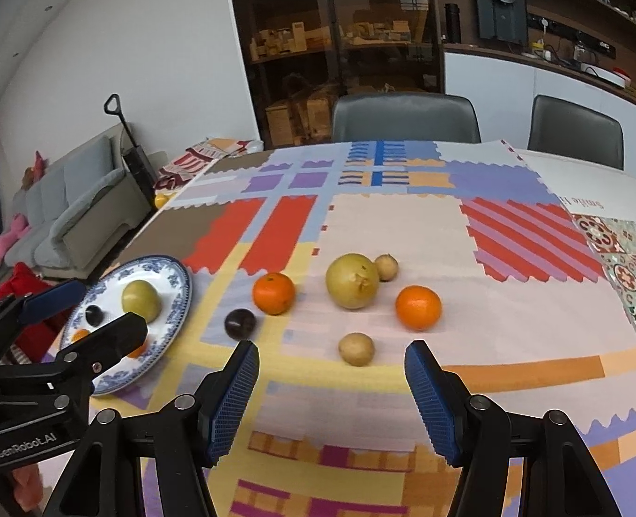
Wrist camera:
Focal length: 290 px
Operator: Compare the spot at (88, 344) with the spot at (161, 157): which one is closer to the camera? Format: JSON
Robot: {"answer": "spot at (88, 344)"}
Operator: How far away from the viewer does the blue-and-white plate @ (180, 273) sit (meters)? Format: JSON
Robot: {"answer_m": 0.329}
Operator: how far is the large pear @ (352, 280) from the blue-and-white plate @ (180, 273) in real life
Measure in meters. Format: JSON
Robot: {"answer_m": 0.218}
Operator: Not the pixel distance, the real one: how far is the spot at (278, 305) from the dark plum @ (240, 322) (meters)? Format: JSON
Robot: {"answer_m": 0.039}
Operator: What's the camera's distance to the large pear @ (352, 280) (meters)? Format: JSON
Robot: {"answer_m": 0.239}
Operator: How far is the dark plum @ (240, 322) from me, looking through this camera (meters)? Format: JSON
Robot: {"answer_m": 0.245}
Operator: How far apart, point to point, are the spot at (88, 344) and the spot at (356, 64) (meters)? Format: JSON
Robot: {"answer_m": 1.398}
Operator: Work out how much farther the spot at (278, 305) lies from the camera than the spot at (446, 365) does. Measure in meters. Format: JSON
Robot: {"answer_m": 0.057}
